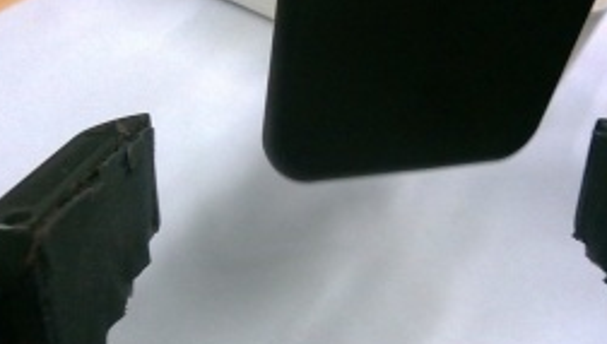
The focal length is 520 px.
What distance separates the spot at 251,265 from the camera in centimetres?
Answer: Looks like 26.2 cm.
Looking at this photo, would you say the spot at 535,140 is nearer to the camera than the spot at 550,263? (Y/N)
Answer: N
Work out how far the spot at 552,248 is from the camera's viewpoint. In centimetres, please.
Answer: Somewhere near 27.4 cm.
Which has the larger depth value, the spot at 124,184 or the spot at 295,294?
Answer: Farther: the spot at 295,294
